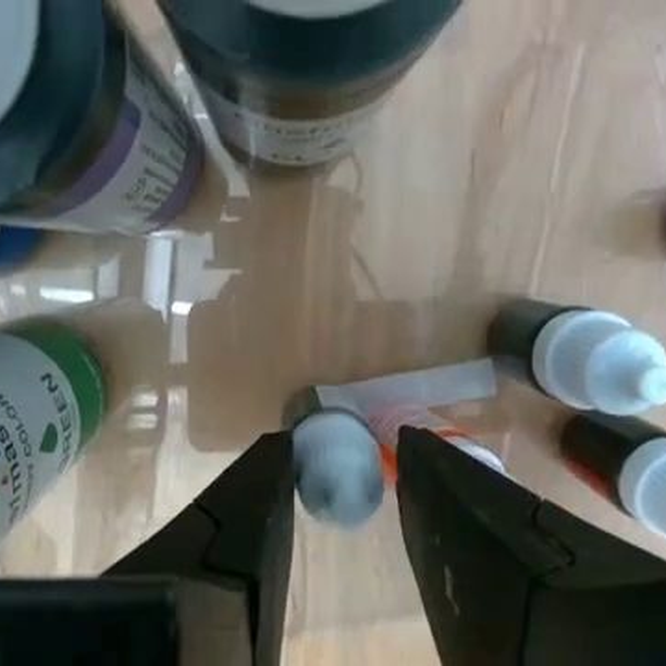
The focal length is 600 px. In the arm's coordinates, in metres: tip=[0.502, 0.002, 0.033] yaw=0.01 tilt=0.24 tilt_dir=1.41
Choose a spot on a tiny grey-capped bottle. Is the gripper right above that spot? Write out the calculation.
Tiny grey-capped bottle: at (333, 468)
Spot straight below the gripper: (339, 443)
Gap right in the picture: about -0.002 m
Gap up in the picture: about 0.000 m
Picture right, in the arm's axes = (cos(yaw), sin(yaw)) = (cos(0.01), sin(0.01)) = (1.000, 0.010)
Picture up, in the arm's axes = (-sin(yaw), cos(yaw)) = (-0.010, 1.000)
Move = gap right * picture right + gap up * picture up = -0.002 * (1.000, 0.010) + 0.000 * (-0.010, 1.000) = (-0.002, 0.000) m
Target = tip + move = (0.502, 0.002) + (-0.002, 0.000) = (0.500, 0.002) m
Distance to move = sqrt((-0.002)^2 + 0.000^2) = 0.002 m
Lined up (within 0.02 m)? 0.002 < 0.02, so yes
